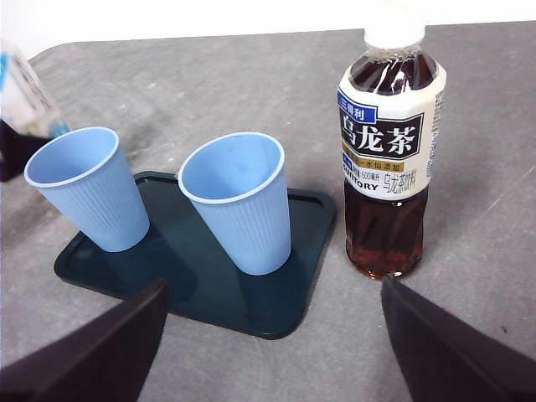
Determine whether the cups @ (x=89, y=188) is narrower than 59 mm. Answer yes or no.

No.

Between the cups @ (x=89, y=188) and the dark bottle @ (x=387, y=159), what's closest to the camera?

dark bottle

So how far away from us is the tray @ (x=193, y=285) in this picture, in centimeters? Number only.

33.9

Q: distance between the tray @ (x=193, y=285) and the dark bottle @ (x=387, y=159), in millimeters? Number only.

208

